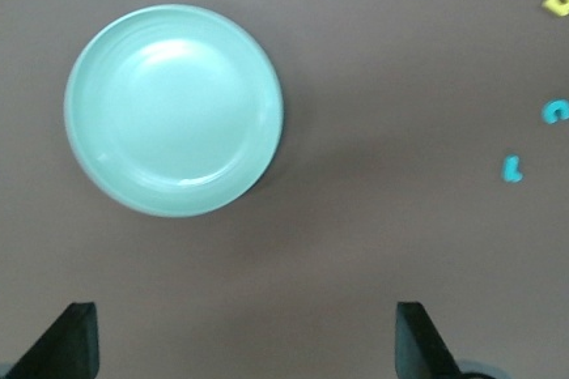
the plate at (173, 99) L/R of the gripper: left
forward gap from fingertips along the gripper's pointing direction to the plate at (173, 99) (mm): 327
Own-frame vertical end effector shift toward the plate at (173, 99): up
